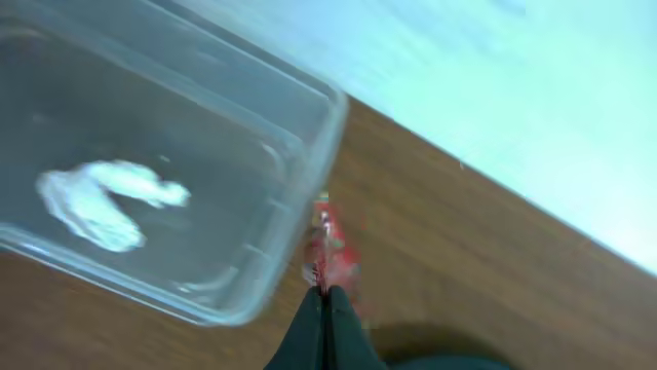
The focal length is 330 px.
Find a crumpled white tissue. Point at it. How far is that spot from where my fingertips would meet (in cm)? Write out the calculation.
Where the fingertips would meet: pixel (326, 303), depth ≈ 9.5 cm
Crumpled white tissue: pixel (103, 200), depth ≈ 24.8 cm
Forward = object depth − fingertip depth = 24.8 − 9.5 = 15.3 cm
Right of the fingertips ≈ -17.0 cm
Down from the fingertips ≈ -2.2 cm
Distance = √(forward² + right² + down²) = √(15.3² + (-17.0)² + (-2.2)²) = 23.0 cm
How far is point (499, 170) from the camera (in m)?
0.41
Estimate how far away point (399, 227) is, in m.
0.35
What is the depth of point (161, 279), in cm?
25.8
